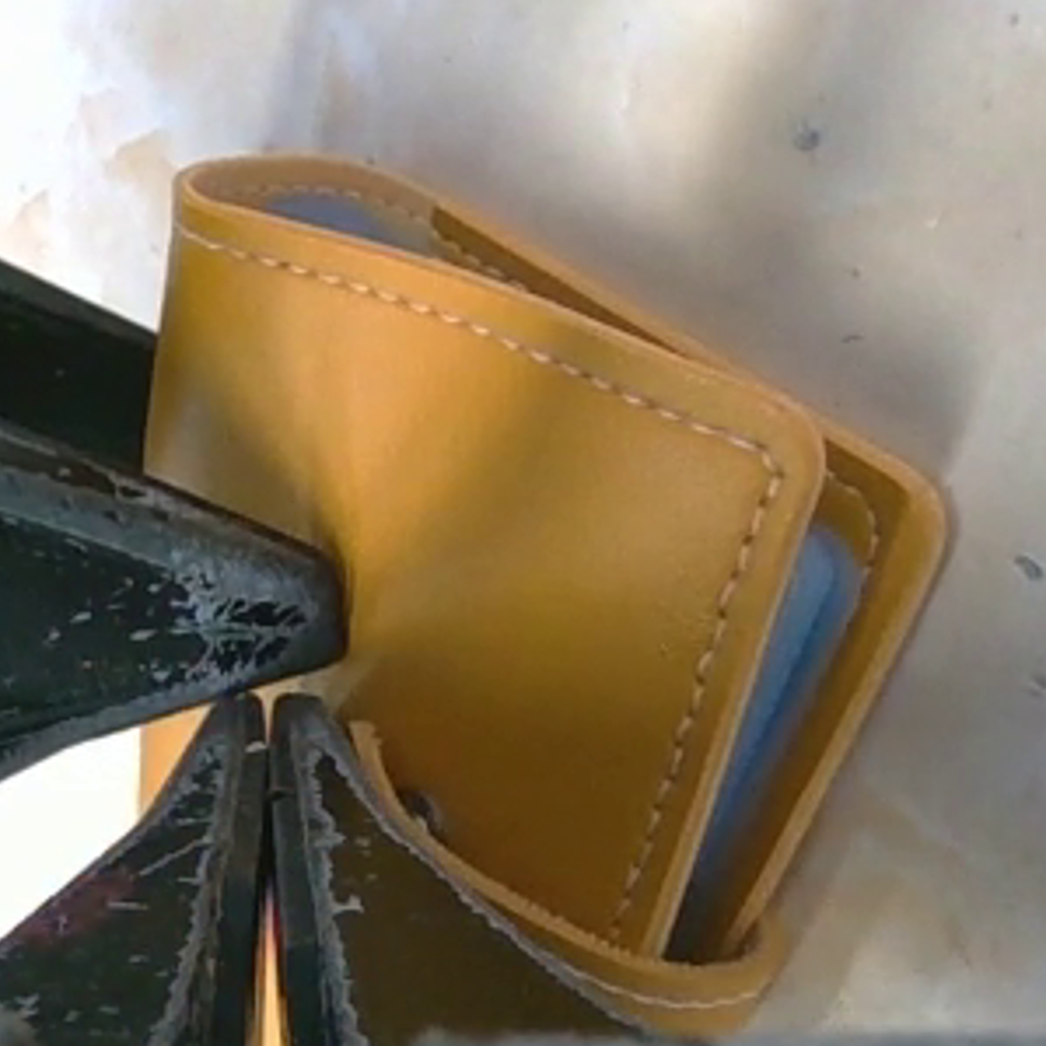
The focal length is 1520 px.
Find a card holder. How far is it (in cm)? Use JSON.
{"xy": [634, 554], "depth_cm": 11.4}
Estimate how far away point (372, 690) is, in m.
0.139
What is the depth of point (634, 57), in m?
0.127
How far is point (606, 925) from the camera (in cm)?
12.2
